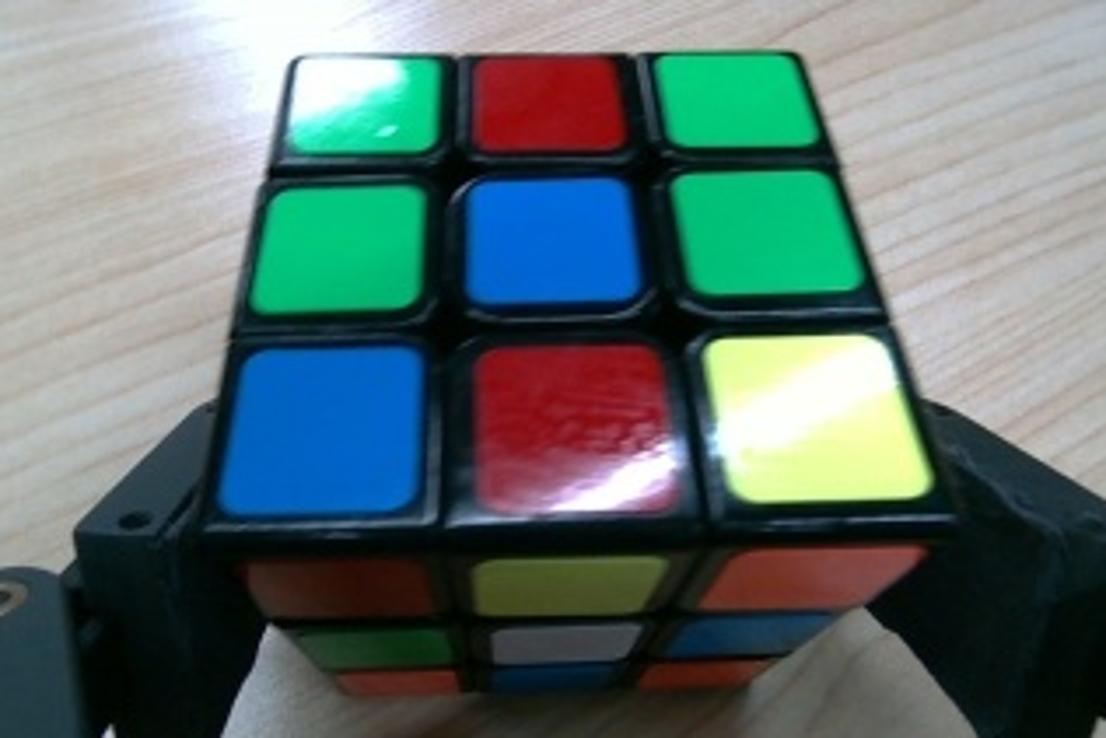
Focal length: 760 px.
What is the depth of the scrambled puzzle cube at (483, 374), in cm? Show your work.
True size ~ 5.2 cm
Endpoints: (224, 377), (903, 370)
Size in the image = sqrt((903 - 224)**2 + (377 - 370)**2) = 679 px
Distance from the camera = focal length * true size / size in the image = 760 * 5.2 / 679 = 5.8 cm
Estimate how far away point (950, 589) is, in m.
0.075
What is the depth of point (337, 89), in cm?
7.4
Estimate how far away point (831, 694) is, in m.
0.101
